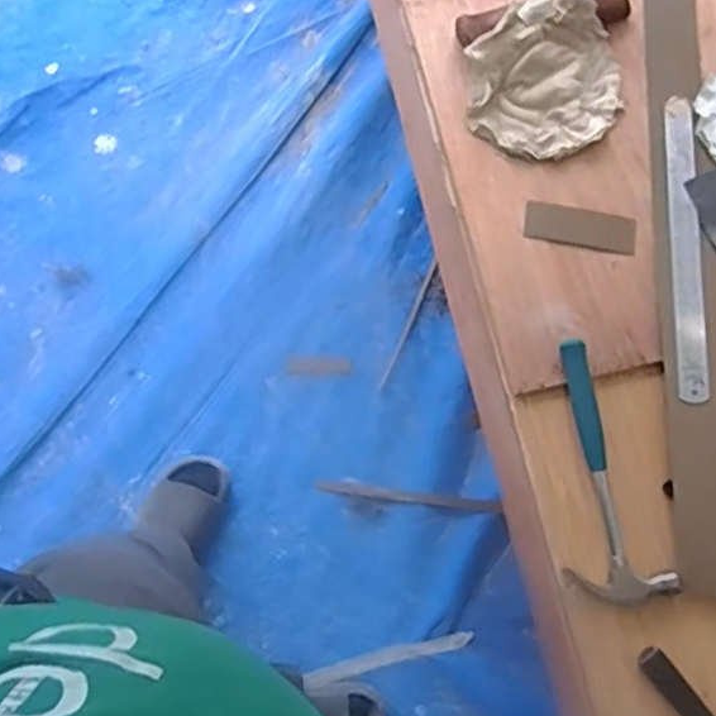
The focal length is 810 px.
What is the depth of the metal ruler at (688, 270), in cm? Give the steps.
Edge pixels: (677, 98), (694, 406)
Real span ~ 31.8 cm
Span in the image = sqrt((694 - 677)**2 + (406 - 98)**2) = 308 px
Distance from the camera = focal length * real span / span in the image = 810 * 31.8 / 308 = 83.6 cm
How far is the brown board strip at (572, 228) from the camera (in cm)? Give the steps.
Edge pixels: (524, 218), (636, 238)
Real span ~ 11.7 cm
Span in the image = sqrt((636 - 524)**2 + (238 - 218)**2) = 114 px
Distance from the camera = focal length * real span / span in the image = 810 * 11.7 / 114 = 83.1 cm
